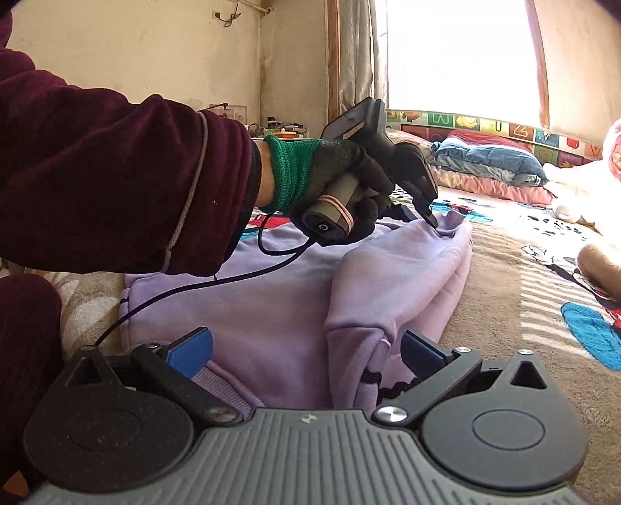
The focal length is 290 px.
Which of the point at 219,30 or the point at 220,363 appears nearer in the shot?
the point at 220,363

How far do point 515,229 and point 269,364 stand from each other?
62.9cm

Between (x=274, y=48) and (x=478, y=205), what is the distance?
7.353 ft

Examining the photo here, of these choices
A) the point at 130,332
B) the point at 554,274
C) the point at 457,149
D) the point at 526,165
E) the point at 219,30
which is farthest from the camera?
the point at 219,30

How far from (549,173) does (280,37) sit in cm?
229.3

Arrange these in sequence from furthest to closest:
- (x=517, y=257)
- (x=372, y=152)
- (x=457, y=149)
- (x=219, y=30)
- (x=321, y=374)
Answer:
(x=219, y=30)
(x=457, y=149)
(x=517, y=257)
(x=372, y=152)
(x=321, y=374)

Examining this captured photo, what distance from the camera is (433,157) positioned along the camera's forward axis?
1.265 metres

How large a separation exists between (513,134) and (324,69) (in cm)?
143.1

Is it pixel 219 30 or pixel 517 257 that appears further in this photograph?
pixel 219 30

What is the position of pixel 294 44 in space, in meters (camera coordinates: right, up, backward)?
(-0.108, 1.813, -1.916)

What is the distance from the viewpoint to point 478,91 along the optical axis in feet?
4.291

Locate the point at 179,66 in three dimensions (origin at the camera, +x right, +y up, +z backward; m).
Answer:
(-0.939, 1.444, -1.623)

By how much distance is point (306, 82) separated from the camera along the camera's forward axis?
1987mm

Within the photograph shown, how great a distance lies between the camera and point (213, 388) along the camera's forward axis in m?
0.163

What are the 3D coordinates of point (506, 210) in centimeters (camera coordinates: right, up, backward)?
(64.4, 16.9, -76.5)

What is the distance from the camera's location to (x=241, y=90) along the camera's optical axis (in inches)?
82.67

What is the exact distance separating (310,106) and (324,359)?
2.258 metres

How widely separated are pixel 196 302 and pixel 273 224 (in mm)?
283

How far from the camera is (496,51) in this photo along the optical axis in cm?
112.5

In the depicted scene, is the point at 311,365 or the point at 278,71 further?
the point at 278,71

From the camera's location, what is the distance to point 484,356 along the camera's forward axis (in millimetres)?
187

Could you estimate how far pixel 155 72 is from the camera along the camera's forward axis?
150.3 cm

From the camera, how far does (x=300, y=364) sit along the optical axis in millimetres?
185
